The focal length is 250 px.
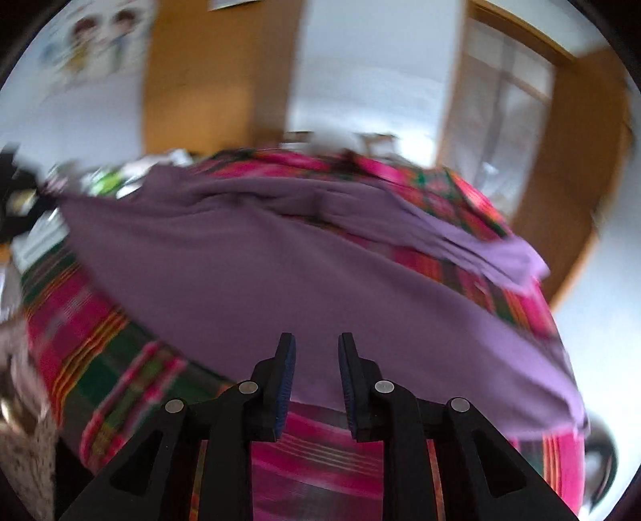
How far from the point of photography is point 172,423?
58mm

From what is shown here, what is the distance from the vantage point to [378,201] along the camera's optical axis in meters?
0.40

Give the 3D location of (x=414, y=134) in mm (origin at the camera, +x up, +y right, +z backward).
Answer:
(929, 625, -1347)

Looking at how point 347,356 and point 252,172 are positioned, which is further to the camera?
point 252,172

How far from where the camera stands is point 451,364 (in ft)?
0.63

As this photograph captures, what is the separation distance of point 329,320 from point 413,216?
28.1 cm

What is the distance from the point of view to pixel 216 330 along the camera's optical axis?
0.19 meters

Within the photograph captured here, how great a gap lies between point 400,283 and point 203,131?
4.280 ft

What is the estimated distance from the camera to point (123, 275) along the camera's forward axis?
21.1 centimetres

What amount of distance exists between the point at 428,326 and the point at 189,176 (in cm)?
42.8

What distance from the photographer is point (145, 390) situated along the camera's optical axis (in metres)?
0.13

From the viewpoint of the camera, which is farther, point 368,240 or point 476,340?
point 368,240

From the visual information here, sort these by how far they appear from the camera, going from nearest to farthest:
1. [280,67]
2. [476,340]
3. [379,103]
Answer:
[476,340] < [280,67] < [379,103]

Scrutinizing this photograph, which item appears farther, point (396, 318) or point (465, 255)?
point (465, 255)

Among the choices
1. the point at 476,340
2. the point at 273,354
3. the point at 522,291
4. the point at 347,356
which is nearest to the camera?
the point at 347,356

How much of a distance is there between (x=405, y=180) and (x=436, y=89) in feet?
3.97

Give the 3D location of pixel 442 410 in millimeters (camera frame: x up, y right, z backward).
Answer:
(-49, 44, -71)

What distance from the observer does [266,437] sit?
6.8 centimetres

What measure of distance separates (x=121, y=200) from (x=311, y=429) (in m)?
0.41

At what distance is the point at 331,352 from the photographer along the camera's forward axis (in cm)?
18.8

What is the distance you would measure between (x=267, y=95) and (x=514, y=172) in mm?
1997

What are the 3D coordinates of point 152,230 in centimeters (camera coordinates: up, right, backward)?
(5.9, -21.9, -26.8)

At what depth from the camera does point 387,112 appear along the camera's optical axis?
4.270ft
